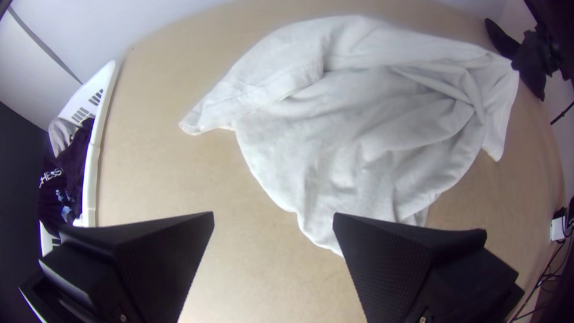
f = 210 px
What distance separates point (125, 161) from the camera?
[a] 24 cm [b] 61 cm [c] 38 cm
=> a
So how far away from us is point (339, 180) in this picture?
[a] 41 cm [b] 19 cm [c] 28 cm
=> b
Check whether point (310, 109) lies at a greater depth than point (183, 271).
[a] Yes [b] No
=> a
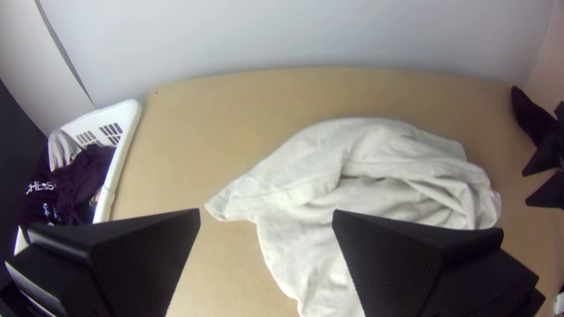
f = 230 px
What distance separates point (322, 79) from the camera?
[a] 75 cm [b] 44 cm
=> b
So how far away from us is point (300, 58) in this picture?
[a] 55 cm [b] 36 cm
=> a
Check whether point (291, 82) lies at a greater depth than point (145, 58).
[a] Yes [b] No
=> b
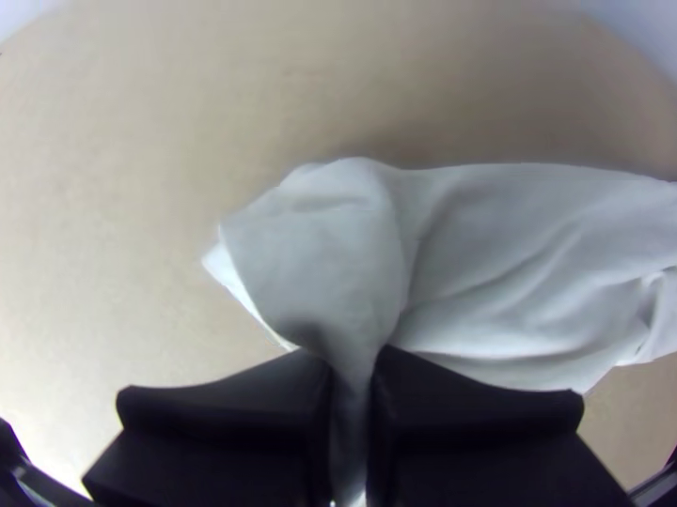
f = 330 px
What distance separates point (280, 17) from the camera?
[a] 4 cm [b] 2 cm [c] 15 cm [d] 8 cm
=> c
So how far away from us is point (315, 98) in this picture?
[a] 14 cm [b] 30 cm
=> a
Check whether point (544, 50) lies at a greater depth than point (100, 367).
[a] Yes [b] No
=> a
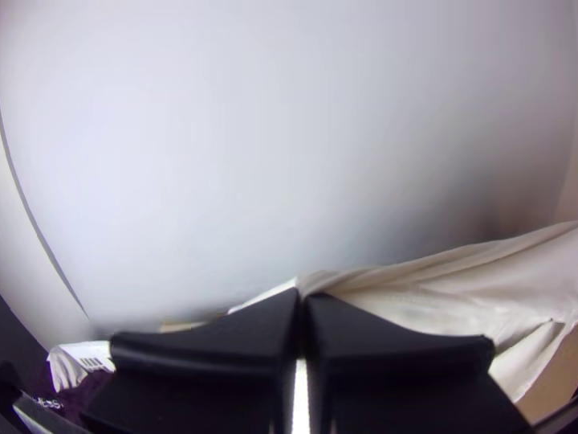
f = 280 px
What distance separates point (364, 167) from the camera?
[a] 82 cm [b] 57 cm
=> b
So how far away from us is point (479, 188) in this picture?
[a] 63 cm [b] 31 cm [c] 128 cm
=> a
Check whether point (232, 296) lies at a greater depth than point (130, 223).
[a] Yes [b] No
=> a
